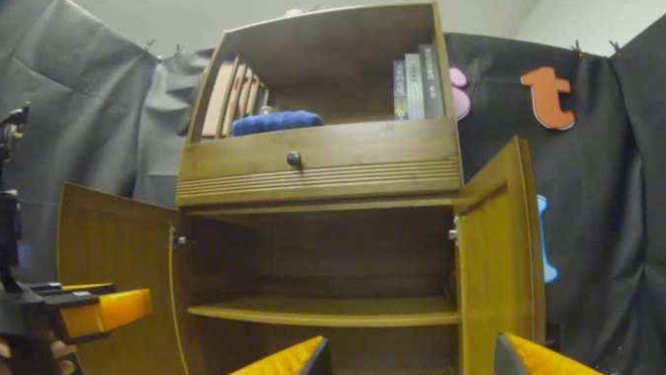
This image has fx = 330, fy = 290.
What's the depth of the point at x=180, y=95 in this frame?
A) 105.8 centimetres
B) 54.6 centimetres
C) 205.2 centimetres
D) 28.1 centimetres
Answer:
A) 105.8 centimetres
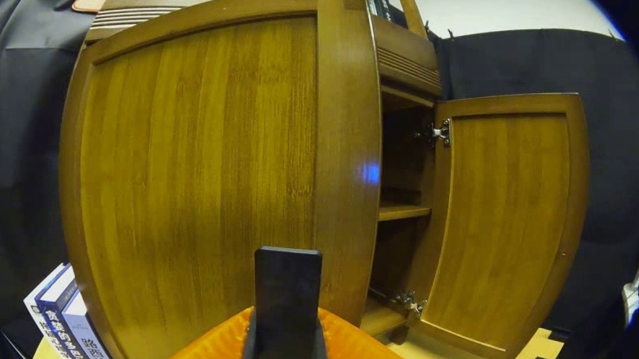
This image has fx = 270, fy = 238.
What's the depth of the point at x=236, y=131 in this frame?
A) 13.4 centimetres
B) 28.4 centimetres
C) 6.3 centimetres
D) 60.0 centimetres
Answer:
A) 13.4 centimetres
